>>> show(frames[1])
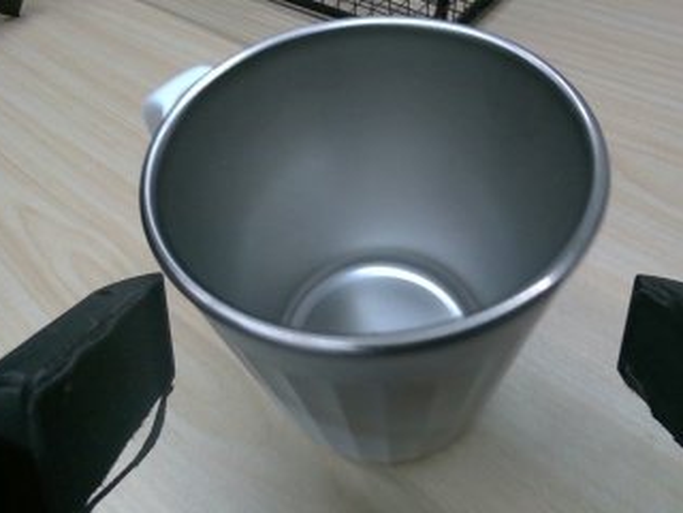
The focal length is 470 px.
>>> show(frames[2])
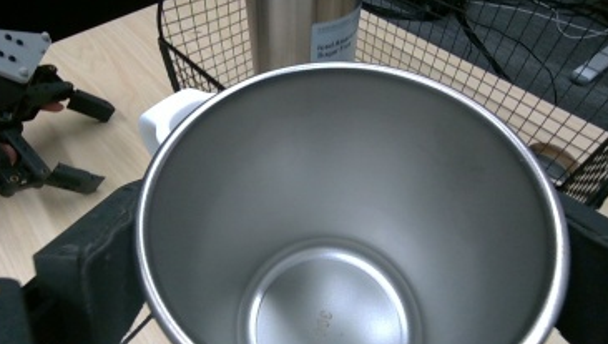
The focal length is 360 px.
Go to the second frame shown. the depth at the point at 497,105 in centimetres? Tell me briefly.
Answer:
41.5 centimeters from the camera.
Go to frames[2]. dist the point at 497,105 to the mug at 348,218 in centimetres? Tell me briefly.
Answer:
Roughly 38.3 centimeters in a straight line.
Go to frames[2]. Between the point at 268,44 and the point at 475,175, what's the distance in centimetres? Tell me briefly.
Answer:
About 21.2 centimeters.
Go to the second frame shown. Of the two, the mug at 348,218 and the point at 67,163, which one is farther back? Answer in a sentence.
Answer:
That's the point at 67,163.
